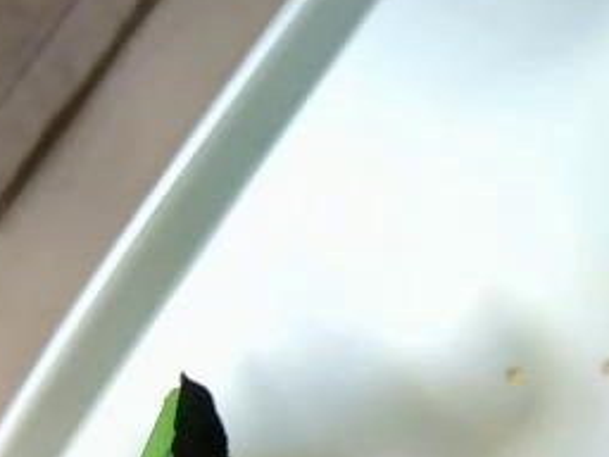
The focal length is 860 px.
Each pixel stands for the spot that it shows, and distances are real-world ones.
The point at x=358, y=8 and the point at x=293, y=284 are 3 in apart.
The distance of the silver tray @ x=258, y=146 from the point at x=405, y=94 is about 2 in.
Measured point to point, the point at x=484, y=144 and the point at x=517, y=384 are 3 in apart.
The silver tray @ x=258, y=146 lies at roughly 10 in from the camera.
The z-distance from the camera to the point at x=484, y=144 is 10 in.
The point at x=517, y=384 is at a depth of 10 in.
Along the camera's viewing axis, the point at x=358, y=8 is 10 in out.
